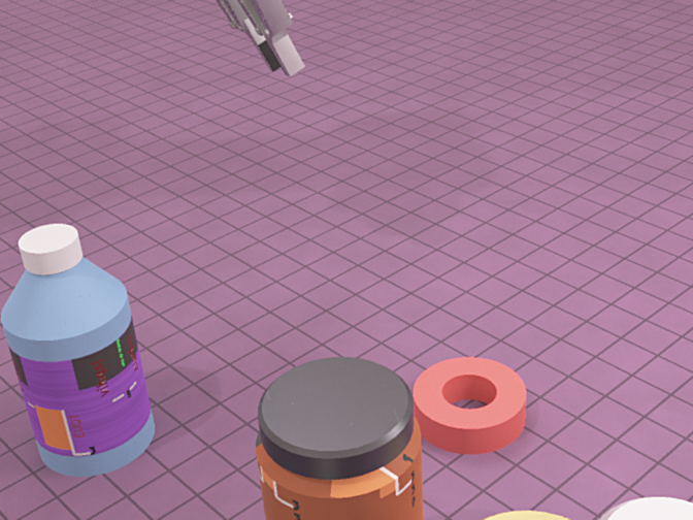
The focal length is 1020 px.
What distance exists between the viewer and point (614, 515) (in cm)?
34.9

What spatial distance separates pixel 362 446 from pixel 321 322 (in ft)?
0.994

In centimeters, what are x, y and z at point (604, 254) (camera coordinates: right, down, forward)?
(18.9, -0.4, 74.5)

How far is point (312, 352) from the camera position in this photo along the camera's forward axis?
0.666 metres

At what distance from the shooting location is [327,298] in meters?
0.718

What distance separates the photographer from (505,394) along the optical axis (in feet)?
1.925

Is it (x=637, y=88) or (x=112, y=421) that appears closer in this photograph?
(x=112, y=421)

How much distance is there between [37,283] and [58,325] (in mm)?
25

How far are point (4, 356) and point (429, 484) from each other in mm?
305

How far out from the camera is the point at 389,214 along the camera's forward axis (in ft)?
2.679

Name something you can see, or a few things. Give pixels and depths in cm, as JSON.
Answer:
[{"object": "jar", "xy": [339, 444], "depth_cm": 39.5}, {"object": "bottle", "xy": [76, 357], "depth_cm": 53.9}]

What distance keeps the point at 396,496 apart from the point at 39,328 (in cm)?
22.4

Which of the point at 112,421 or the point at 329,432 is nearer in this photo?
the point at 329,432

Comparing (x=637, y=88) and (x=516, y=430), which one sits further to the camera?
(x=637, y=88)

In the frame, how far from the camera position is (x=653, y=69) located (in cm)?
104.2

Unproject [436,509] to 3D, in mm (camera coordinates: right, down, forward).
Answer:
(48, 132, 540)

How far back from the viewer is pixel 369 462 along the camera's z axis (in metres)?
0.396

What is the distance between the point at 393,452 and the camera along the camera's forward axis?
15.84 inches
